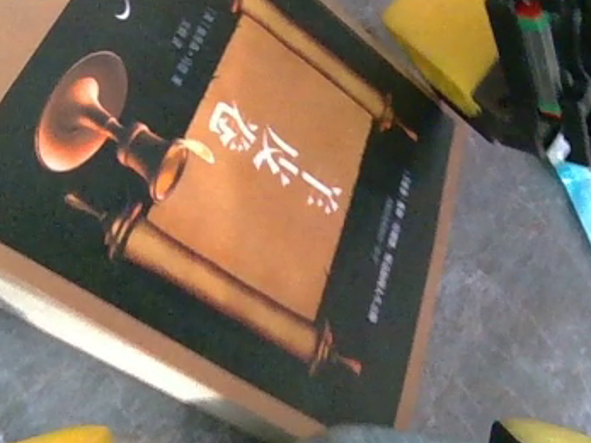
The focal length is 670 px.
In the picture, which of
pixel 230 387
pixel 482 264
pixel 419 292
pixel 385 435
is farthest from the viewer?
pixel 482 264

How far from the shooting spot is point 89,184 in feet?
0.532

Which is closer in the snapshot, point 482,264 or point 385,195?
point 385,195

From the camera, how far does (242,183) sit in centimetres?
19.3

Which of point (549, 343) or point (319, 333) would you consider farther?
point (549, 343)

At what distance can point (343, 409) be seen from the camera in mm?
197

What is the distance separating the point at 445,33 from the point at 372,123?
0.047 m

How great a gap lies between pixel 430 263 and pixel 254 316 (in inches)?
3.12

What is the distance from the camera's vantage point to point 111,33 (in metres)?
0.176

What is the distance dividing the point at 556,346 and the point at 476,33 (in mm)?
145

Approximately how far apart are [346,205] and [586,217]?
166 millimetres

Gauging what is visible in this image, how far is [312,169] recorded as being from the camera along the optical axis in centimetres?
21.2

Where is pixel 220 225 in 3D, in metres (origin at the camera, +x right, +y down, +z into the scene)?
(-0.021, 0.001, 0.184)

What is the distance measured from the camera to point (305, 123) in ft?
0.702

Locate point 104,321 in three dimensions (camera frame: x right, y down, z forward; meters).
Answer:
(-0.045, 0.023, 0.157)

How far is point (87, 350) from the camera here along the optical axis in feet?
0.548

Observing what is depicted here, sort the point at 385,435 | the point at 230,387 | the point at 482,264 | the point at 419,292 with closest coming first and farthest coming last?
the point at 385,435 → the point at 230,387 → the point at 419,292 → the point at 482,264

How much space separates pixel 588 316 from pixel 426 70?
5.97 inches

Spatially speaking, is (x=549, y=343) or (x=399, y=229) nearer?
(x=399, y=229)

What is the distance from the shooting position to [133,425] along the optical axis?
173mm

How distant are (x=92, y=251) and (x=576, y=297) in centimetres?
24.1

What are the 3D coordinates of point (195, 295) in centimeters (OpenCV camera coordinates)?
(-2.6, 1.9, 17.4)

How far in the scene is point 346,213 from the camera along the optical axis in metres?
0.216
